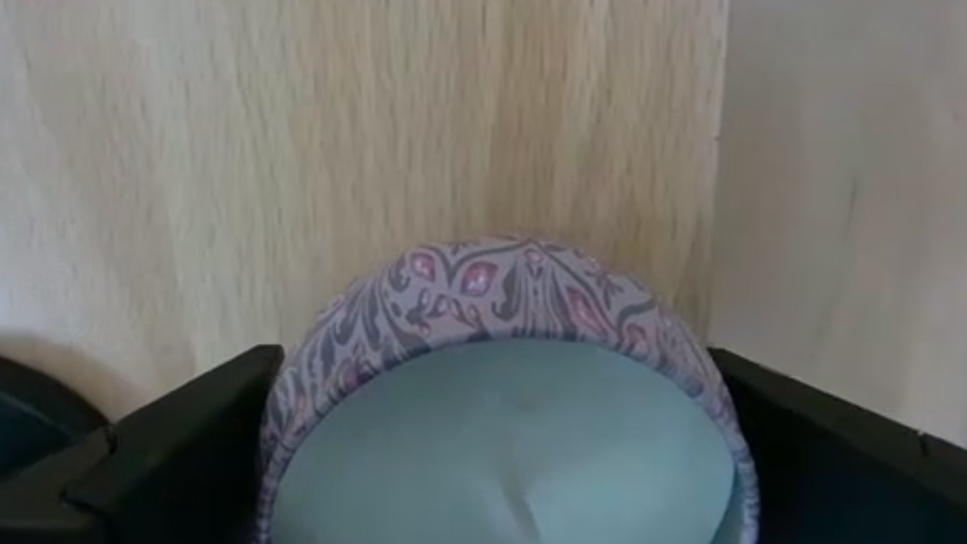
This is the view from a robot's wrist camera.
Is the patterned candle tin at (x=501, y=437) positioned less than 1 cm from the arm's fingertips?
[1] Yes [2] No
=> 2
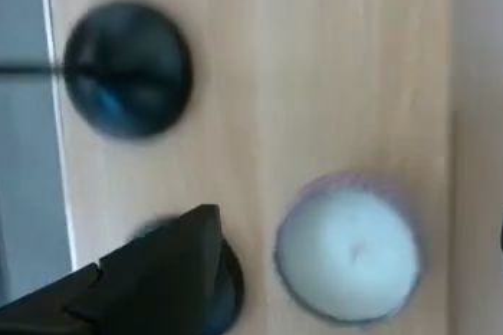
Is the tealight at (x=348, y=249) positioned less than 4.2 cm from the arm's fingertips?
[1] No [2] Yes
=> 1
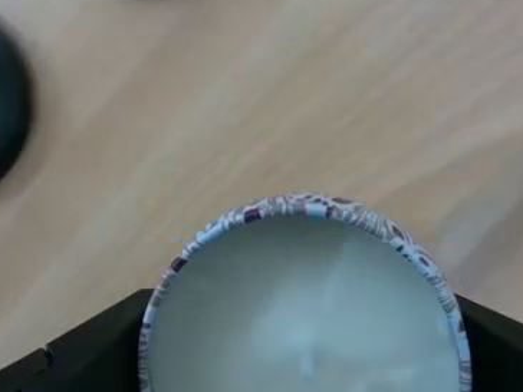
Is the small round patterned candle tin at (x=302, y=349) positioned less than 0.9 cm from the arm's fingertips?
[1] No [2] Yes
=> 1
